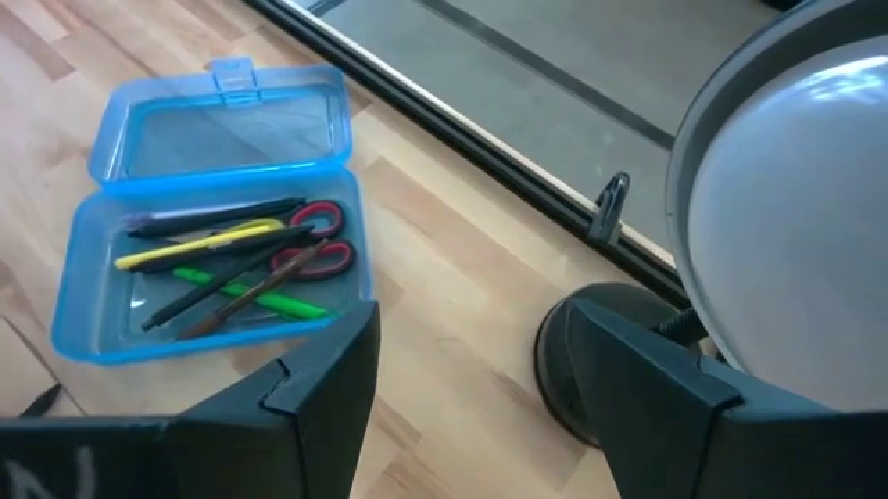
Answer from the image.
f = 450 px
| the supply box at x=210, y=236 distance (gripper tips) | 13.3 inches |
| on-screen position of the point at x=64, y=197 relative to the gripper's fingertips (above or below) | above |
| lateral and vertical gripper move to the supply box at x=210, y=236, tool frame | left: 8.1 inches; down: 2.6 inches |
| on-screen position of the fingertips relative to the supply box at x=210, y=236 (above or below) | below |
